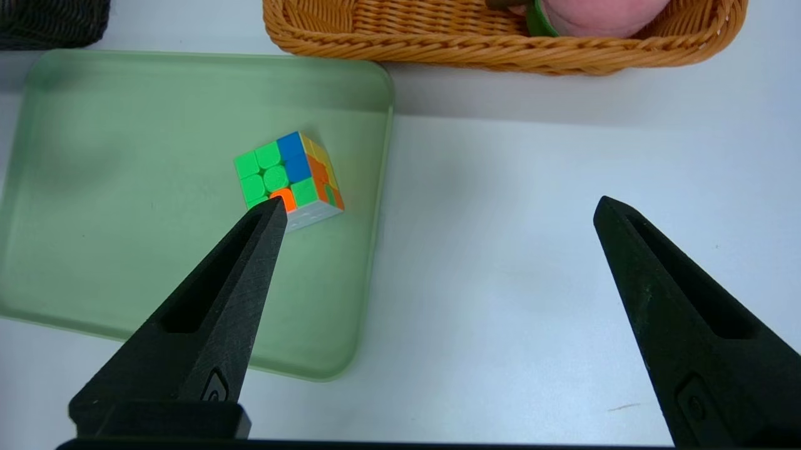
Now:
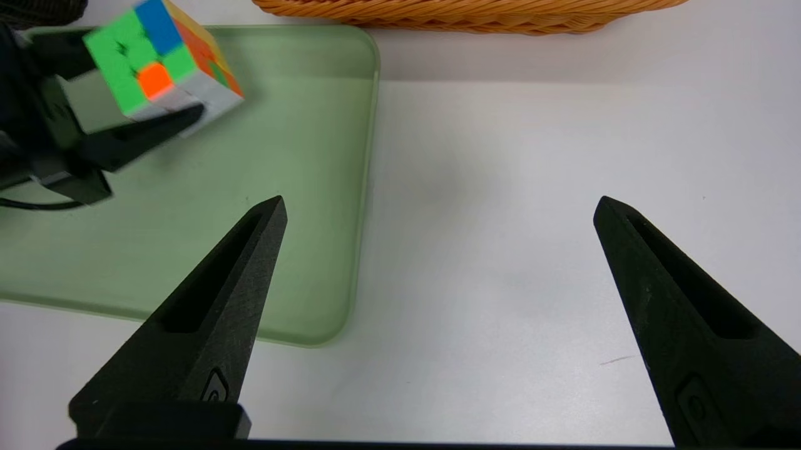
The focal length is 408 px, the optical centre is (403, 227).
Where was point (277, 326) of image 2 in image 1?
[286, 357]
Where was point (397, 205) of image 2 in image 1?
[408, 241]
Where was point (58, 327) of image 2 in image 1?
[67, 349]
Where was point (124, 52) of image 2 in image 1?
moved
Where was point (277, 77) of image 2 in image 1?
[292, 108]
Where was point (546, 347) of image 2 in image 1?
[554, 389]
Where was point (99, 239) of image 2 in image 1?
[111, 262]
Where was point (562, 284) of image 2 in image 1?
[571, 327]
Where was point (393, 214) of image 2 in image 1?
[404, 249]
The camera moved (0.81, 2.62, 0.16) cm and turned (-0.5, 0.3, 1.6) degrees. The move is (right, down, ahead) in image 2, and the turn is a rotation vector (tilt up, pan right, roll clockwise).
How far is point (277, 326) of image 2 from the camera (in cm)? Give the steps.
In image 1: (286, 357)
Lens distortion: small
Corrected for the turn = (286, 357) rotated by (0.5, -0.3, -1.6) degrees = (288, 357)
Parallax in y = 357 - 326 = 31 px
Pixels from centre = 357 - 227 = 130 px
Depth = (focal length * move down - pixels from centre * move ahead) / parallax = (408 * 2.62 - 130 * 0.16) / 31 = (1068.96 - 20.8) / 31 = 1048.16 / 31 = 33.8 cm
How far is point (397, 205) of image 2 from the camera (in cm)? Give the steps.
In image 1: (408, 241)
Lens distortion: small
Corrected for the turn = (408, 241) rotated by (0.5, -0.3, -1.6) degrees = (406, 237)
Parallax in y = 237 - 205 = 32 px
Pixels from centre = 237 - 227 = 10 px
Depth = (focal length * move down - pixels from centre * move ahead) / parallax = (408 * 2.62 - 10 * 0.16) / 32 = (1068.96 - 1.6) / 32 = 1067.36 / 32 = 33.4 cm
